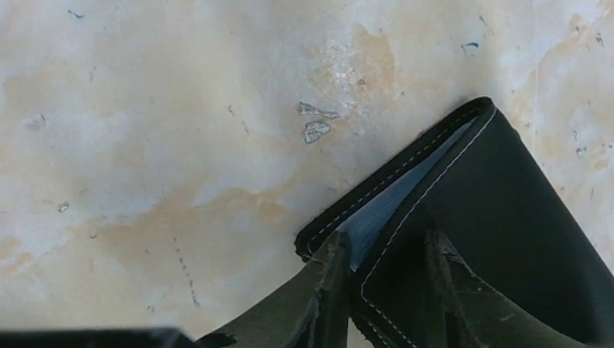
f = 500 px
[request] Please tell me the depth of the bluish credit card at pixel (384, 208) as seen from the camera.
A) 3.9 inches
B) 5.8 inches
[reply] B) 5.8 inches
[request] What's the z-distance of pixel (17, 301) from the camera?
A) 3.2 inches
B) 5.5 inches
[reply] B) 5.5 inches
[request] If you stretched a string from the black card holder at pixel (513, 215) straight to the bluish credit card at pixel (384, 208), how long would it be?
A) 0.8 inches
B) 1.7 inches
[reply] B) 1.7 inches
[request] In this photo, does the black card holder at pixel (513, 215) lie less than 2 inches from the point the shot was taken from?
A) No
B) Yes
[reply] A) No
[request] Depth estimate for pixel (165, 64), please.
A) 5.4 inches
B) 10.2 inches
C) 2.9 inches
[reply] A) 5.4 inches
[request] Let me know the depth of pixel (237, 67).
A) 12.0 inches
B) 25.9 inches
C) 5.6 inches
[reply] C) 5.6 inches
